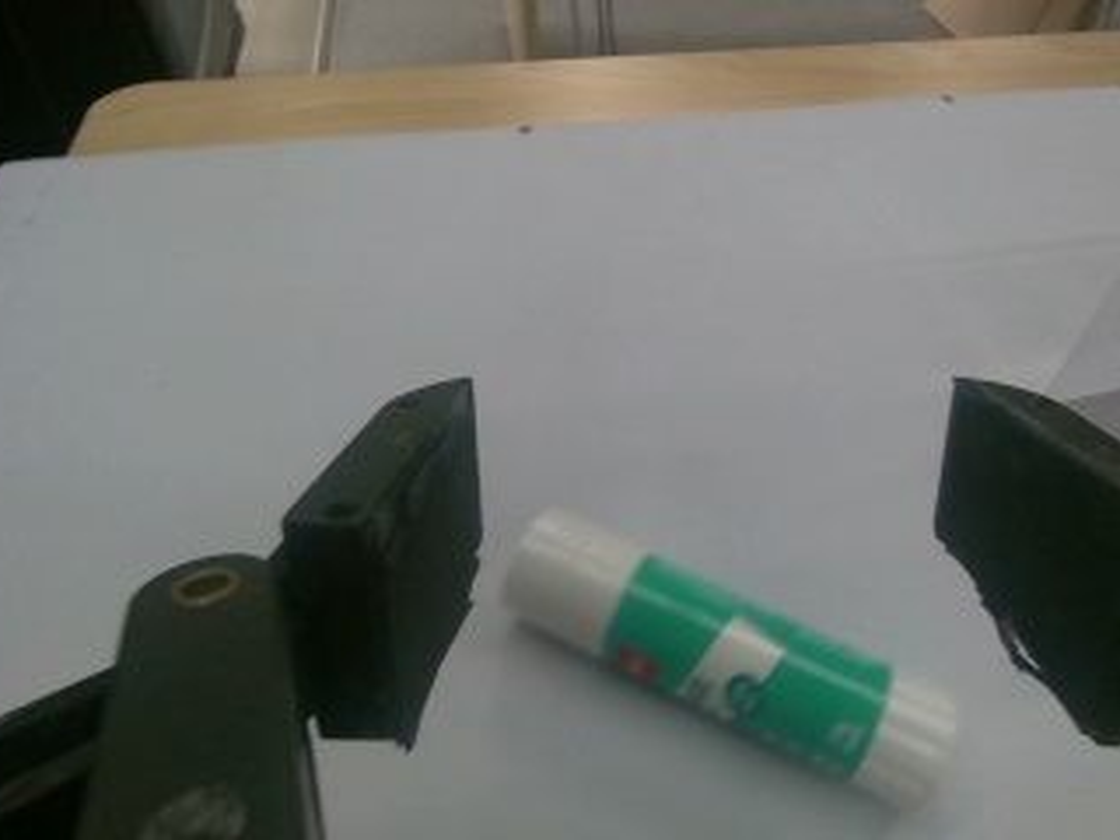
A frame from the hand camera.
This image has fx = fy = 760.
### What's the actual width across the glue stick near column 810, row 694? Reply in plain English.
The physical width of the glue stick near column 810, row 694 comes out to 2.5 centimetres.

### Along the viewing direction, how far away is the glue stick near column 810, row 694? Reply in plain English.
The glue stick near column 810, row 694 has a depth from the camera of 15.1 centimetres.

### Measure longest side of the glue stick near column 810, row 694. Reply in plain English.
The real-world length of the glue stick near column 810, row 694 comes to approximately 9.5 centimetres.

